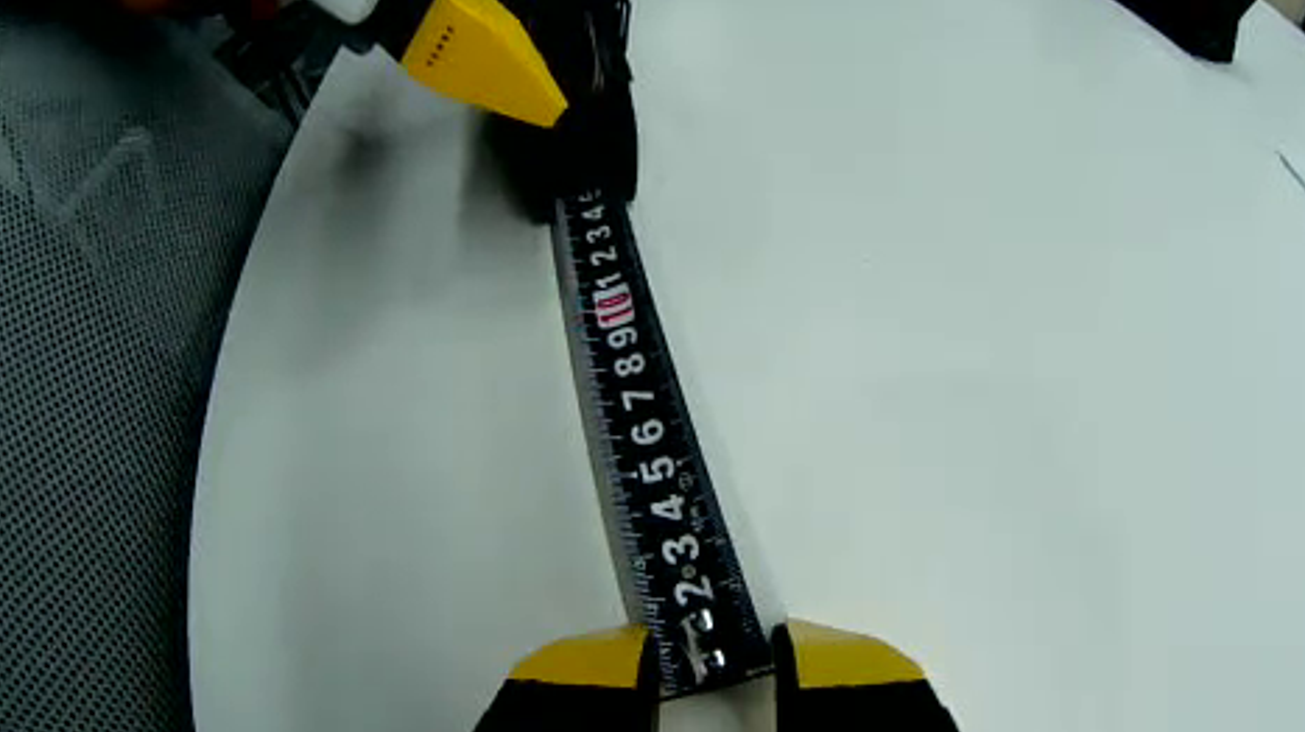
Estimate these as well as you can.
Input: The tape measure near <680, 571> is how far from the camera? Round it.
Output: 12 centimetres
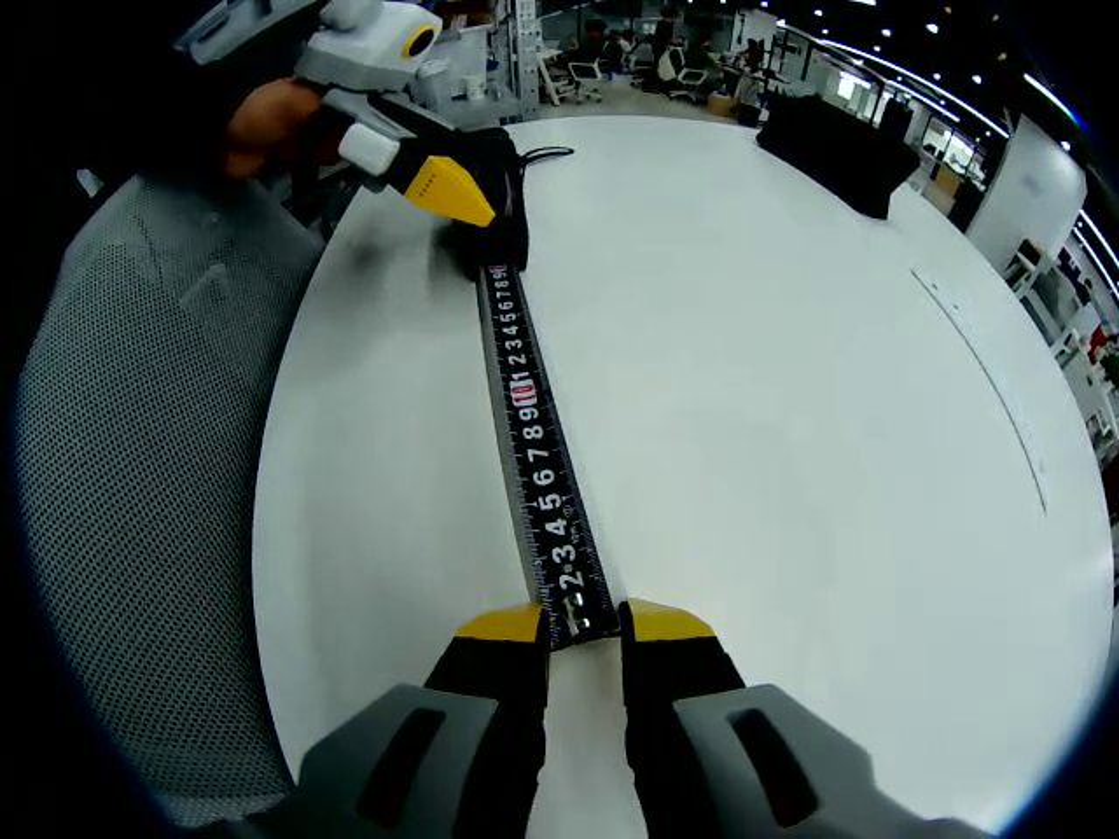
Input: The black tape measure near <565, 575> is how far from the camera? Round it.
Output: 12 centimetres
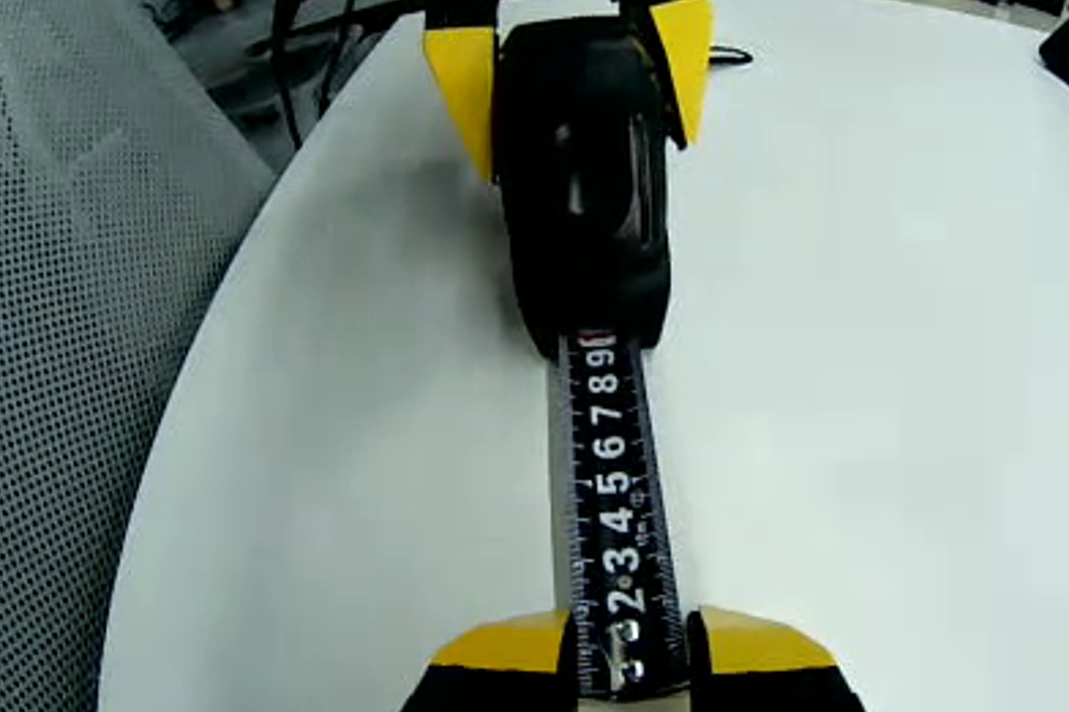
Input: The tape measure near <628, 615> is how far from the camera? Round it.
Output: 12 centimetres
